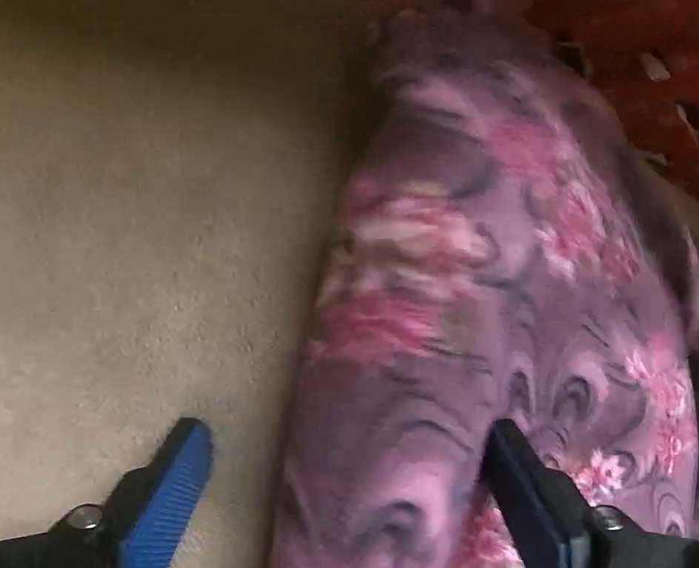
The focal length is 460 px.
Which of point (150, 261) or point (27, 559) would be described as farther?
point (150, 261)

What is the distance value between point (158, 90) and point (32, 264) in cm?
6.6

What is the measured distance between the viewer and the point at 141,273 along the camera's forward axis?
11.3 centimetres

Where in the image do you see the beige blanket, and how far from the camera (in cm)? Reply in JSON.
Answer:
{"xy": [21, 207], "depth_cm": 10.0}

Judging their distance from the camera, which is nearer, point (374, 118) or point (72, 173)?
point (72, 173)

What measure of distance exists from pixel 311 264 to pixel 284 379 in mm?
35

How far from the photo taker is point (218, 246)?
0.405 ft

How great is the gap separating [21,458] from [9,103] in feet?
0.34

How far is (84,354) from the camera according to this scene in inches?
3.97

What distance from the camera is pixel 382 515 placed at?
85 millimetres

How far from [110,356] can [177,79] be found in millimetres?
89

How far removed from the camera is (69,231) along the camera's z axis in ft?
0.35

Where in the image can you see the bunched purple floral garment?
[486, 385]

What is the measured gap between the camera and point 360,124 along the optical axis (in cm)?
15.7

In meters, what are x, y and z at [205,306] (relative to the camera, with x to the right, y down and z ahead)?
(-0.038, 0.006, 0.118)

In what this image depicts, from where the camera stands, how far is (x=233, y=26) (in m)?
0.15

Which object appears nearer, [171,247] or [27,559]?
[27,559]

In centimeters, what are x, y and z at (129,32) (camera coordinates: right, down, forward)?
(-7.6, -8.8, 12.8)

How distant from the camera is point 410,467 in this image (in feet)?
0.29
